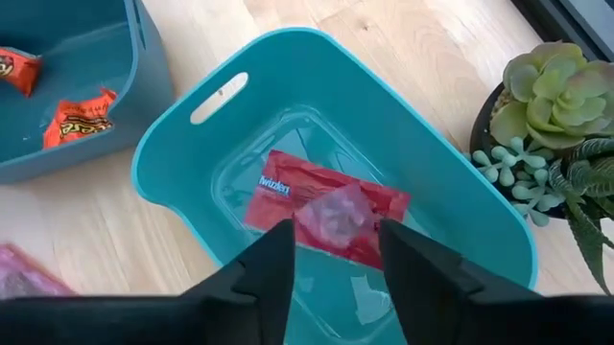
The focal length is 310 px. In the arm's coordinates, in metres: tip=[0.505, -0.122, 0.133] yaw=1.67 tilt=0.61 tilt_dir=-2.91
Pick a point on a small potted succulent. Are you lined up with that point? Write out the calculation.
Small potted succulent: pixel (556, 96)
Going straight down, the gripper lands at: (339, 241)
Offset right in the picture ≈ 0.123 m
Offset up in the picture ≈ 0.077 m
Picture right, in the arm's axes = (cos(yaw), sin(yaw)) = (cos(1.67), sin(1.67)) = (-0.099, 0.995)
Picture up, in the arm's axes = (-sin(yaw), cos(yaw)) = (-0.995, -0.099)
Move = offset right × picture right + offset up × picture up = 0.123 × (-0.099, 0.995) + 0.077 × (-0.995, -0.099) = (-0.089, 0.115) m
New position = tip + move = (0.505, -0.122) + (-0.089, 0.115) = (0.416, -0.007) m
Length of the move = √((-0.089)² + 0.115²) = 0.145 m
Lined up (within 0.02 m)? 0.145 ≥ 0.02, so no
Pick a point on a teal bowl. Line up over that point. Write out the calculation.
Teal bowl: pixel (193, 126)
Going straight down, the gripper lands at: (339, 241)
Offset right in the picture ≈ -0.091 m
Offset up in the picture ≈ 0.070 m
Picture right, in the arm's axes = (cos(yaw), sin(yaw)) = (cos(1.67), sin(1.67)) = (-0.099, 0.995)
Picture up, in the arm's axes = (-sin(yaw), cos(yaw)) = (-0.995, -0.099)
Move = offset right × picture right + offset up × picture up = -0.091 × (-0.099, 0.995) + 0.070 × (-0.995, -0.099) = (-0.061, -0.097) m
New position = tip + move = (0.505, -0.122) + (-0.061, -0.097) = (0.444, -0.219) m
Length of the move = √((-0.061)² + (-0.097)²) = 0.115 m
Lined up before moving (within 0.02 m)? 0.115 ≥ 0.02, so no
